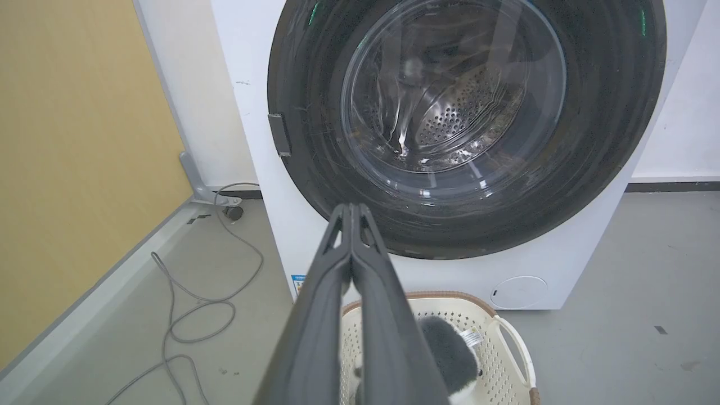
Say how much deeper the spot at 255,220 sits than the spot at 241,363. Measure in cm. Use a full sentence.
Taking the spot at 241,363 as the reference, the spot at 255,220 is farther away by 45.1 centimeters.
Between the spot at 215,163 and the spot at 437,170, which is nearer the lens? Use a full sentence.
Of the spot at 437,170 and the spot at 215,163, the lower depth value goes to the spot at 437,170.
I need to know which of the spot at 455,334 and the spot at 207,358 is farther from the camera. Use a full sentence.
Depth comparison of the spot at 455,334 and the spot at 207,358: the farther is the spot at 207,358.
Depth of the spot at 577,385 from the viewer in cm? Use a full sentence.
In camera coordinates, the spot at 577,385 has a depth of 49.6 centimeters.
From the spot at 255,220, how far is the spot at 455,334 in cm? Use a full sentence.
Between the spot at 255,220 and the spot at 455,334, the distance is 81.3 centimeters.
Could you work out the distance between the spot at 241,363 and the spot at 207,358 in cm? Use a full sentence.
The distance of the spot at 241,363 from the spot at 207,358 is about 8.4 centimeters.
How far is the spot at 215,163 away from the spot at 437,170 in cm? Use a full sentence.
The spot at 215,163 and the spot at 437,170 are 92.6 centimeters apart.
